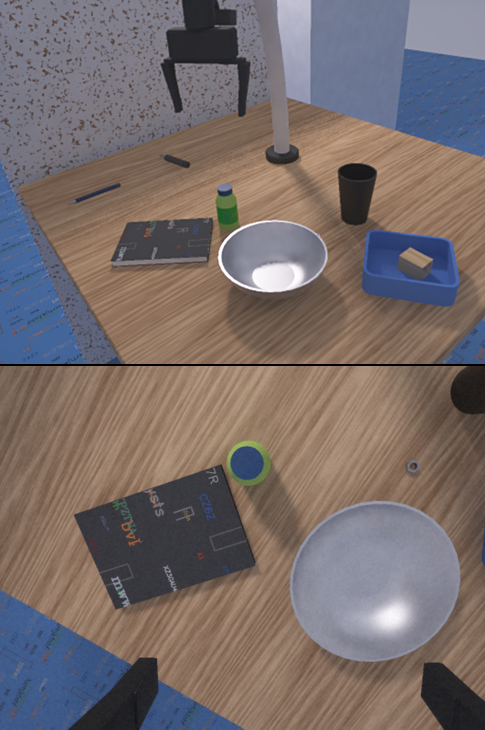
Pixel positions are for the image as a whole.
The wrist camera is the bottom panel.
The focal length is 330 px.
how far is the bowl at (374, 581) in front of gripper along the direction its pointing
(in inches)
Around 11.0 inches.
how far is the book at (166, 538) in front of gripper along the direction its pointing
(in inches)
Around 10.5 inches.
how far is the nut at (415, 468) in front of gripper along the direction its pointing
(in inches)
Around 10.8 inches.
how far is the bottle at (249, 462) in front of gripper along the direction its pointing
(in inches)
Around 7.4 inches.
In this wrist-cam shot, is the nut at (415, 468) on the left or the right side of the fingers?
Right.
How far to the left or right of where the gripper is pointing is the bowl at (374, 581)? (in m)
Right by 0.125 meters.
